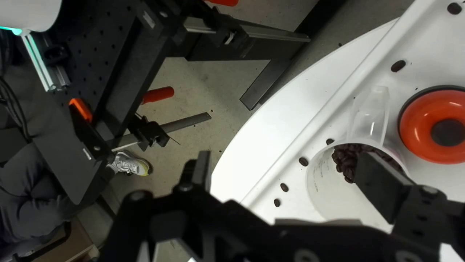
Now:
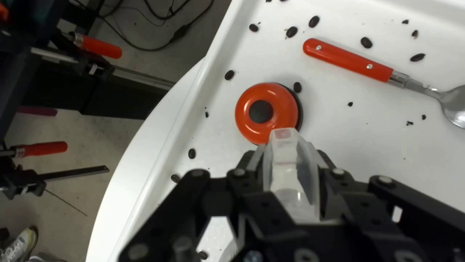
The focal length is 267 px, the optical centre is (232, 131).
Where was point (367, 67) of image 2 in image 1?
out of view
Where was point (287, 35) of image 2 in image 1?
out of view
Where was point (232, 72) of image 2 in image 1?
[403, 62]
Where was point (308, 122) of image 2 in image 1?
out of view
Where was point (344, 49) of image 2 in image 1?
out of view
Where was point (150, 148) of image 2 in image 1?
[277, 125]
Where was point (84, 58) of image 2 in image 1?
[223, 28]
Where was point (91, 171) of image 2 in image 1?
[197, 120]
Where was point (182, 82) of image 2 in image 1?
[327, 61]
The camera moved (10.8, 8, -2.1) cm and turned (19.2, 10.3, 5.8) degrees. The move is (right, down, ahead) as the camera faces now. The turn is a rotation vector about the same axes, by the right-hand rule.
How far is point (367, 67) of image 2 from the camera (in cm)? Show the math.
Match in image 1: out of view, so can't triangulate
Depth ≈ 25.2 cm
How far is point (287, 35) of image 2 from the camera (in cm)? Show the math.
Match in image 1: out of view, so can't triangulate
Depth ≈ 28.5 cm
